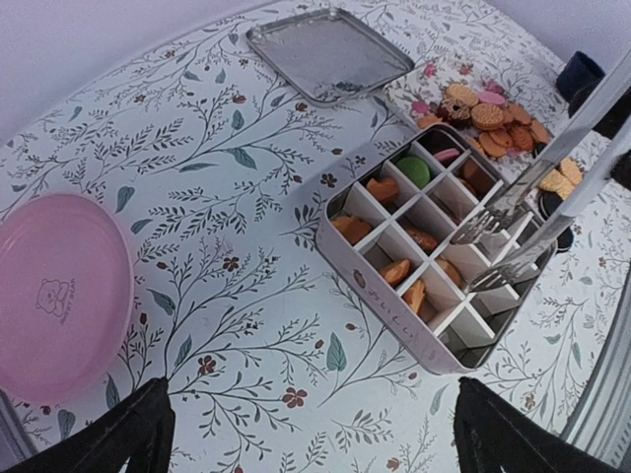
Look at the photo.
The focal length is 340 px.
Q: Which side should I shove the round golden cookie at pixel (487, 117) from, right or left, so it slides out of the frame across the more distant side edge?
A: right
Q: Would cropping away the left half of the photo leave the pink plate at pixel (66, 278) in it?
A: no
